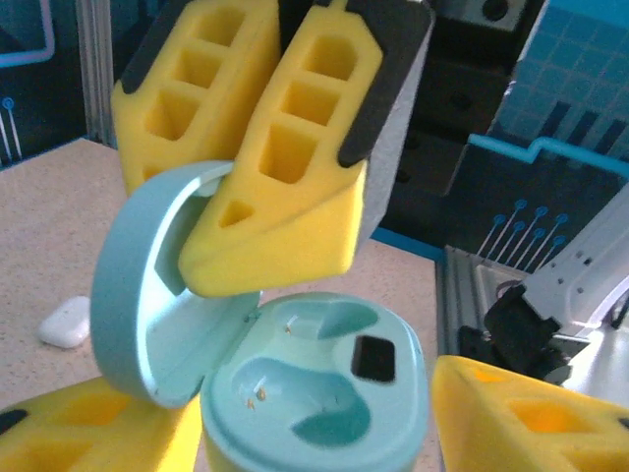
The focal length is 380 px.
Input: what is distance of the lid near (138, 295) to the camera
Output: About 5 centimeters.
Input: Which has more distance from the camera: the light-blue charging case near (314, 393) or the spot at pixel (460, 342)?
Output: The spot at pixel (460, 342).
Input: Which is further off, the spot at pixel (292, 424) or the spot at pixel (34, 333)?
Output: The spot at pixel (34, 333).
